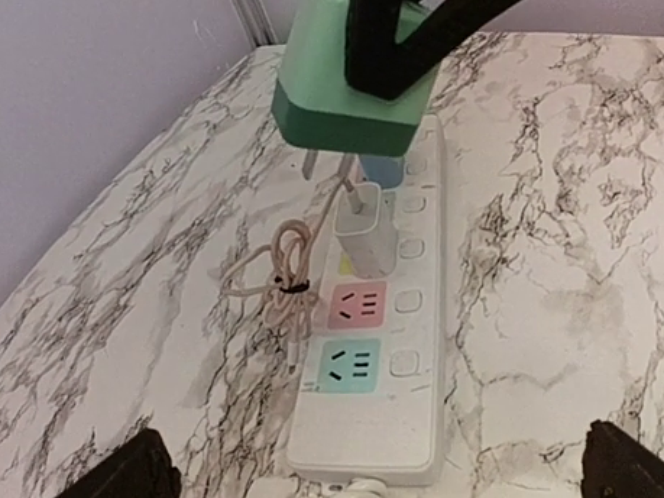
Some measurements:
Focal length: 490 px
**If a torch held at the camera lights two identical objects, which ends up lit more weakly, the white power strip at <368, 420> or the green adapter at <320, 113>?**
the white power strip

**Pulled directly away from the camera, would the green adapter at <320, 113> lead the way ahead of the white power strip at <368, 420>?**
no

